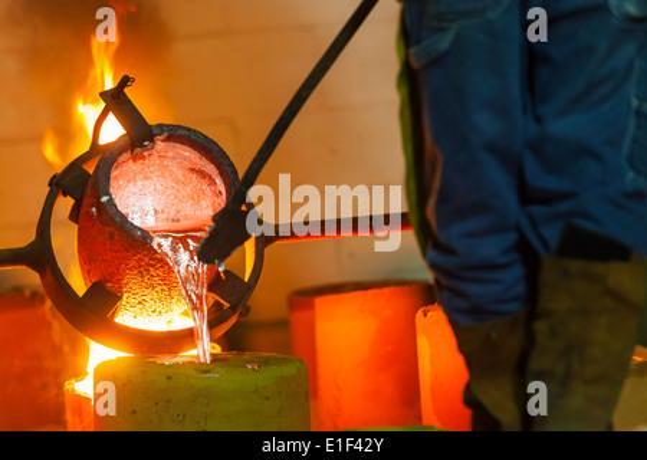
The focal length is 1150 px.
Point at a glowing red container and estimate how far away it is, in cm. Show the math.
Position in the image: (145, 210)
Endpoints: (111, 314), (187, 128)
Span in the image = √((187 - 111)² + (314 - 128)²) = 201 px
Actual span ≈ 32.6 cm
Depth = focal length × actual span / span in the image = 1150 × 32.6 / 201 = 186.5 cm
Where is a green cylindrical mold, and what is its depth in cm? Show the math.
Position in the image: (203, 393)
Endpoints: (97, 396), (306, 393)
Span in the image = √((306 - 97)² + (396 - 393)²) = 209 px
Actual span ≈ 28.5 cm
Depth = focal length × actual span / span in the image = 1150 × 28.5 / 209 = 156.8 cm
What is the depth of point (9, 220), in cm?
235.1
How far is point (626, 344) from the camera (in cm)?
139.2
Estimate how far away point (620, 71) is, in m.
1.389
